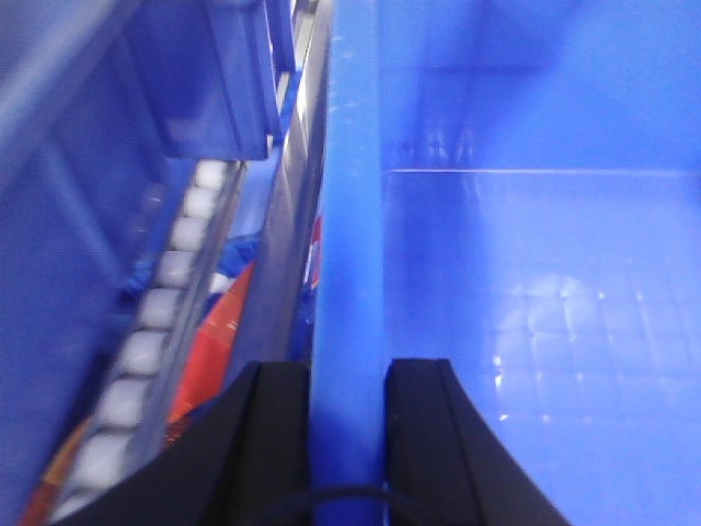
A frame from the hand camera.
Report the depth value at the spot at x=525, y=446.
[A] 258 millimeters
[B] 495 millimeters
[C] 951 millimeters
A
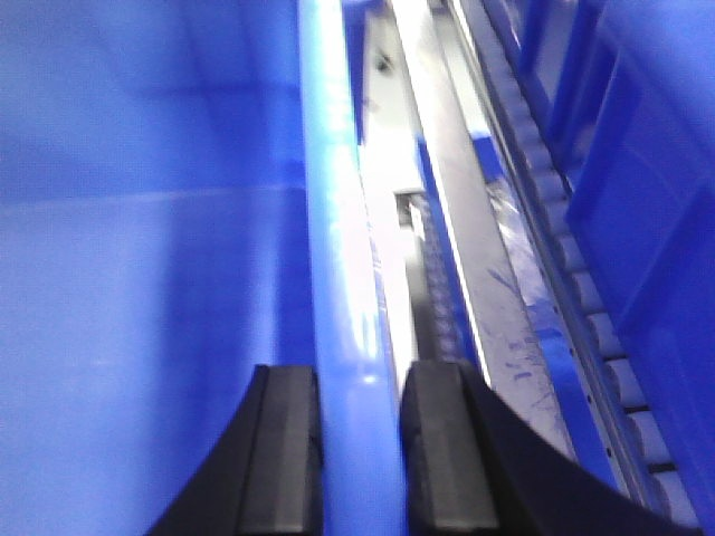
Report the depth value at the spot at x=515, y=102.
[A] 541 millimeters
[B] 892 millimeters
A
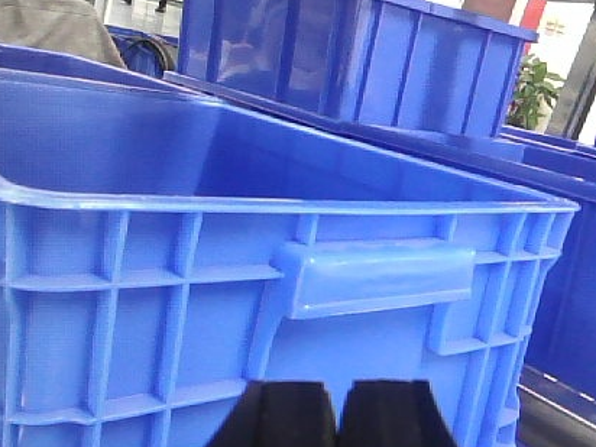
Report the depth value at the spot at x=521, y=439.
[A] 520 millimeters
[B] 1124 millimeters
A
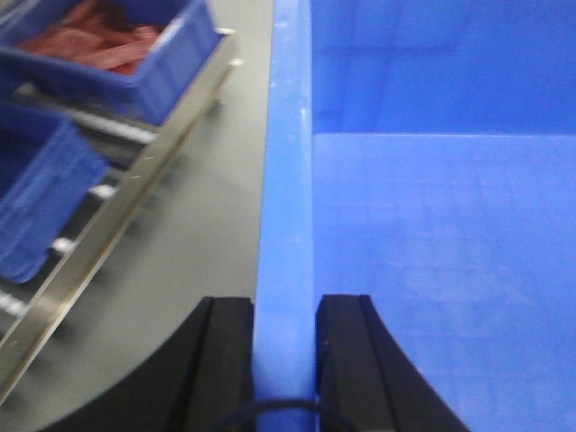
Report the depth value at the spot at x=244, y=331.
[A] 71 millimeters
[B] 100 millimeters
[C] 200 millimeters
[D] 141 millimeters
B
